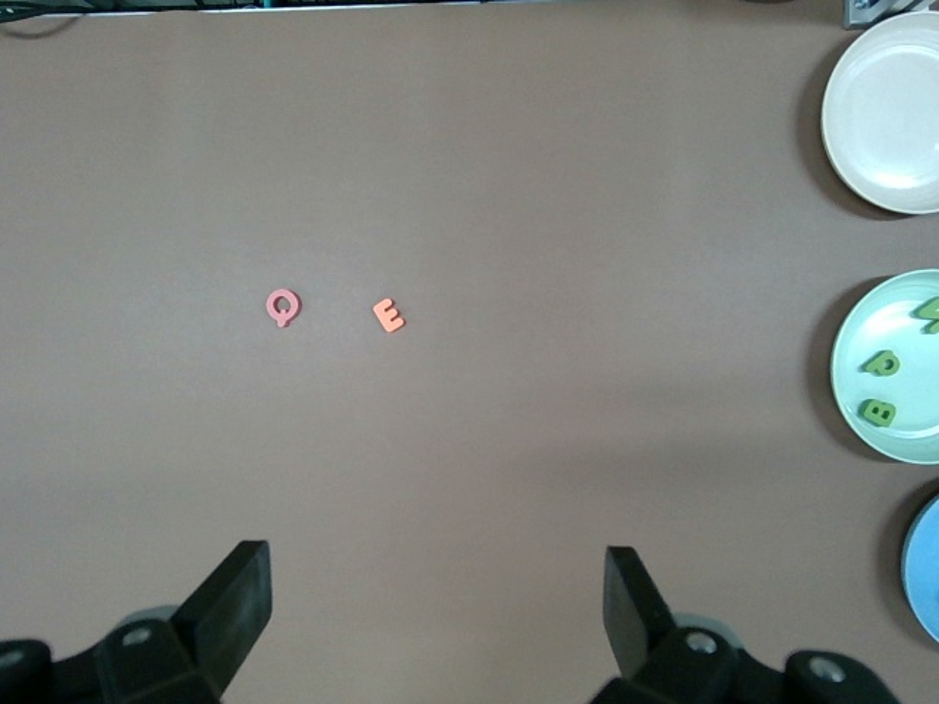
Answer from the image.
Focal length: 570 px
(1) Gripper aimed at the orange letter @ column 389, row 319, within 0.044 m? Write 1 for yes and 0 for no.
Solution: 0
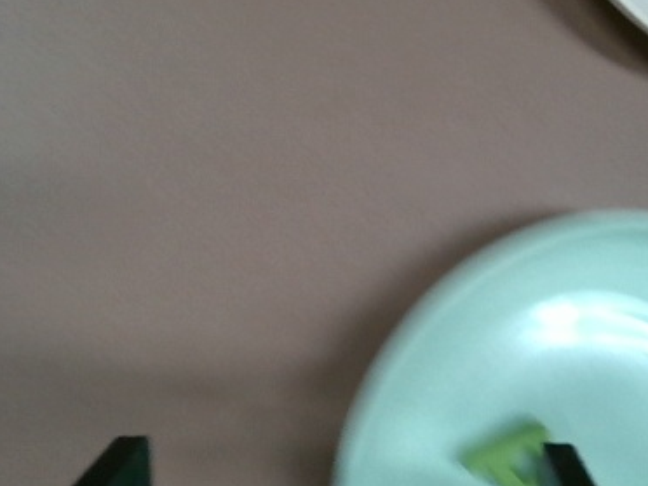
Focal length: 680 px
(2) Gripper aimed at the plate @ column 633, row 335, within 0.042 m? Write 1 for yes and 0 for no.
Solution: 0
